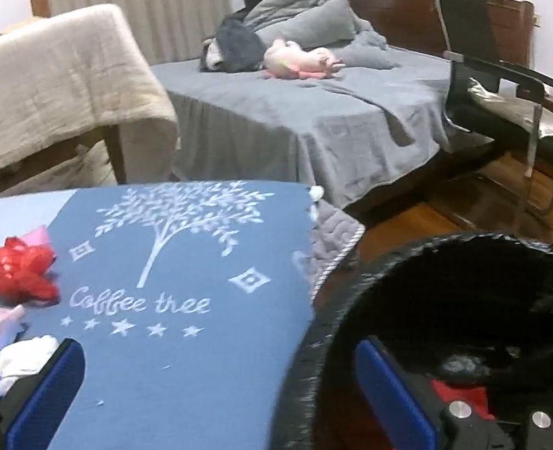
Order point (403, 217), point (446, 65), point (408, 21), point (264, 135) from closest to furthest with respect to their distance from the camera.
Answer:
point (264, 135)
point (403, 217)
point (446, 65)
point (408, 21)

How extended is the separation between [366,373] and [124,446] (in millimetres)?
154

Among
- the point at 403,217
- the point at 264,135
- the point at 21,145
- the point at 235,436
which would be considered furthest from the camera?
the point at 403,217

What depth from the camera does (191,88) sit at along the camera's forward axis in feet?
4.145

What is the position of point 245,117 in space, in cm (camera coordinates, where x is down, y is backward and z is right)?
(-30.9, -93.6, -8.3)

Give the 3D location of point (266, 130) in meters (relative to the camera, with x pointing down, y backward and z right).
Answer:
(-0.249, -0.868, -0.021)

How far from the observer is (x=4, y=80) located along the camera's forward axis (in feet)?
1.510

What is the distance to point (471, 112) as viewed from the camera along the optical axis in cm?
105.4

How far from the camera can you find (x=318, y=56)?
112.7 centimetres

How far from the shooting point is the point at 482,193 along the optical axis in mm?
1389

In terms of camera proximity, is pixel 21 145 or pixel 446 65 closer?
pixel 21 145

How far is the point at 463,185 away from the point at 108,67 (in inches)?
59.77

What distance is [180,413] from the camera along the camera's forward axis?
17.9cm

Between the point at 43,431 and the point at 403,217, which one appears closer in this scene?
the point at 43,431

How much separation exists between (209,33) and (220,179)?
6.635 ft

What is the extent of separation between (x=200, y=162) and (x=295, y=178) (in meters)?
0.648

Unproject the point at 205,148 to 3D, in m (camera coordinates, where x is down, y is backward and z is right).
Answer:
(-0.295, -1.252, -0.265)

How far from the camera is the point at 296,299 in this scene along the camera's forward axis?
267 mm

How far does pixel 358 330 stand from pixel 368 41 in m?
1.721

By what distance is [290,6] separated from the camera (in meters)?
1.502

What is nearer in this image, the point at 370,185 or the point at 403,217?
the point at 370,185

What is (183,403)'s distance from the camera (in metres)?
0.185

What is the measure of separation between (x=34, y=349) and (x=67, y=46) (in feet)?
2.039
